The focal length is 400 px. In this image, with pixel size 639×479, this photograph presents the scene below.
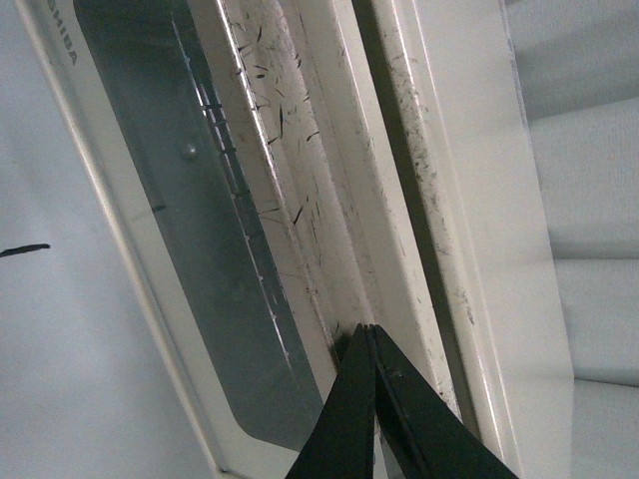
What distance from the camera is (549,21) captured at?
0.239 meters

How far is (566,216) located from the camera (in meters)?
0.269

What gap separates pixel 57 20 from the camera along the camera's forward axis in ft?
0.549

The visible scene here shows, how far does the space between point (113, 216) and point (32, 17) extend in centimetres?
9.1

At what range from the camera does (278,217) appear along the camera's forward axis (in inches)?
3.54

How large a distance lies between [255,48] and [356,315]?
6.6 cm

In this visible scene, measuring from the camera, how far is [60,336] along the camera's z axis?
21.6 centimetres

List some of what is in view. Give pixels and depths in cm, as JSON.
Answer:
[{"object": "handle", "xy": [301, 180], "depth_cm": 9.1}]

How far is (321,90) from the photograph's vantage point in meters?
0.094

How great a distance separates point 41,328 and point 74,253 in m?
0.043

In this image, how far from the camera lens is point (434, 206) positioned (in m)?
0.104

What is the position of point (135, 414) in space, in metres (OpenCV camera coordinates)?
(-0.112, 0.104, 0.240)

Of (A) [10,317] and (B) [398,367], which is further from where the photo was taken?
(A) [10,317]

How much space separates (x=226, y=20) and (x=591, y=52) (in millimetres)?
251

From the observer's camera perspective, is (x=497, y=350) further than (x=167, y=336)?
No

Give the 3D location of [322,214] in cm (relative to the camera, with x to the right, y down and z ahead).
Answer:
(0.1, -0.7, 9.4)

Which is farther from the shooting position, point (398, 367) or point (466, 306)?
point (466, 306)

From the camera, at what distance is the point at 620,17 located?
22.2 centimetres
